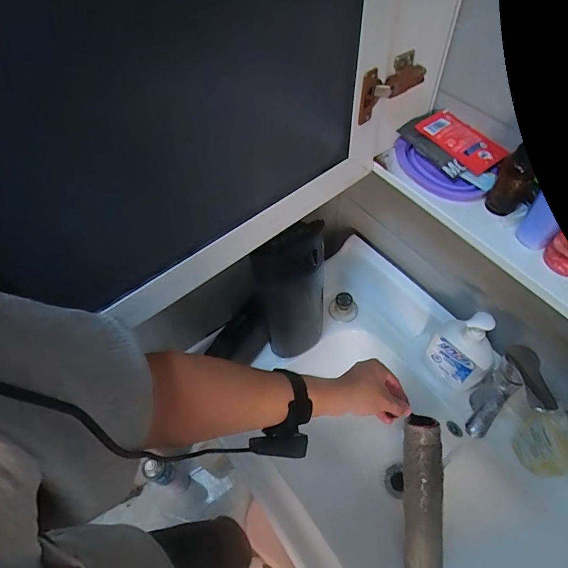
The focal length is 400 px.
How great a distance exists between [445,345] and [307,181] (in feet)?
1.32

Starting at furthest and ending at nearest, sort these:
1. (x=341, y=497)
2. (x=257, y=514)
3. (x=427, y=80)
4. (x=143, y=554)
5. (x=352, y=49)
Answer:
(x=257, y=514) > (x=341, y=497) > (x=427, y=80) > (x=143, y=554) > (x=352, y=49)

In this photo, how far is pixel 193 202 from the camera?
0.41 metres

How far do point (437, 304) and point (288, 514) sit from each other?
1.467 ft

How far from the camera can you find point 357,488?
2.470 ft

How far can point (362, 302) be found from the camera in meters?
0.81

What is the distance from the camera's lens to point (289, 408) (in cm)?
47.2

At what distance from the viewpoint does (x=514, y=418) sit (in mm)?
668

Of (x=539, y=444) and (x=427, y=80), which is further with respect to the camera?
(x=539, y=444)

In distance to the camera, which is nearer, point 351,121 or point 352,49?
point 352,49

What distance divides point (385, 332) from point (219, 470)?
34.17 inches

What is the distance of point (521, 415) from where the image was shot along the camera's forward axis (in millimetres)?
663

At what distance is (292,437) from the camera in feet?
1.62

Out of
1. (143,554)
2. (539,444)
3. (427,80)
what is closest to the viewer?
(143,554)

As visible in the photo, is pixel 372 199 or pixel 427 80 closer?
pixel 427 80

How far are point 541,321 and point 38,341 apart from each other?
0.65m

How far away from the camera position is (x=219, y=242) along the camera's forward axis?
0.42 meters

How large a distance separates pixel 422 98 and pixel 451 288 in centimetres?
34.6

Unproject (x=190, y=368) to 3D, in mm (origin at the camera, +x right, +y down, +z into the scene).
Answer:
(-90, 81, 381)

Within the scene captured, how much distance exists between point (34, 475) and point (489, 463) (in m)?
0.72

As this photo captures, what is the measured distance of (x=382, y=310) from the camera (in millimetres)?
791

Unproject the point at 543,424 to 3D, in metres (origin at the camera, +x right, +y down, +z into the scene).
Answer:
(0.378, 0.204, 0.576)

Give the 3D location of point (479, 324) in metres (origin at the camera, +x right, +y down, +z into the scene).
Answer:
(0.290, 0.060, 0.587)
